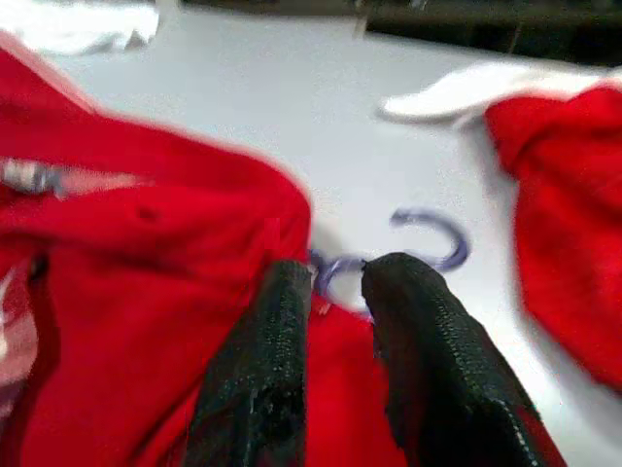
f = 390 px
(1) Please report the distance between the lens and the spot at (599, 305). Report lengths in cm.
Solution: 18.1
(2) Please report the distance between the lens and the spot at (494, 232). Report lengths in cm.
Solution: 26.0
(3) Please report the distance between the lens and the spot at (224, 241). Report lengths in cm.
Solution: 14.3
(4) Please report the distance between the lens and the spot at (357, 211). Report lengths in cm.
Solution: 27.2
